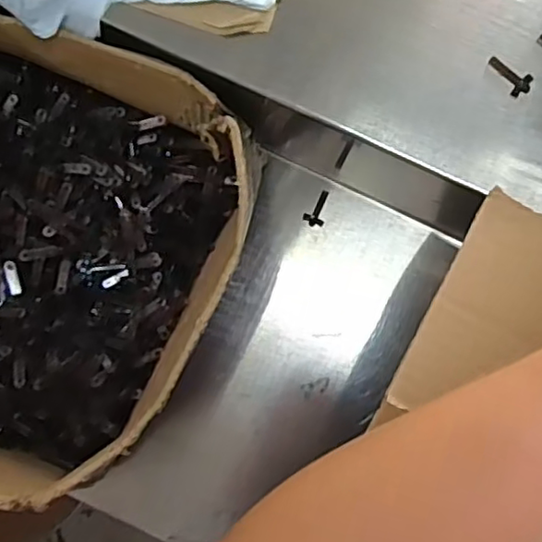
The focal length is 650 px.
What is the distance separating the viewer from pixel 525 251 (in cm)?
32.1

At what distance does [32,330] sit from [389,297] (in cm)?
25.3

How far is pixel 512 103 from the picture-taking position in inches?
14.46

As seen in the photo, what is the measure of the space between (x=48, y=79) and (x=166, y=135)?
10.7cm

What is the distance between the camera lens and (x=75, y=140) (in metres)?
0.47

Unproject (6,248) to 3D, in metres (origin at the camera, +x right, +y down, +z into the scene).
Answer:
(-0.174, -0.018, 0.460)

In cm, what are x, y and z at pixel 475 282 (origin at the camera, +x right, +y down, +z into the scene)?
(10.6, 0.5, 32.2)

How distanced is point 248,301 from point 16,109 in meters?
0.22

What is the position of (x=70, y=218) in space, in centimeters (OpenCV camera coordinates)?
(-13.5, -3.9, 46.5)

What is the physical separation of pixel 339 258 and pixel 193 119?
15.8cm

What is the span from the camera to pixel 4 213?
1.504ft

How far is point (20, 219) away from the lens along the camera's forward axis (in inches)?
18.02

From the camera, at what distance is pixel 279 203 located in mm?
520

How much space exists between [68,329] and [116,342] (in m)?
0.03

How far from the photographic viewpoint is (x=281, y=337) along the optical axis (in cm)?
51.0

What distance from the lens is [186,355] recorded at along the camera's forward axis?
386 millimetres

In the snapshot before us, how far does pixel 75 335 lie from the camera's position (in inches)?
18.27
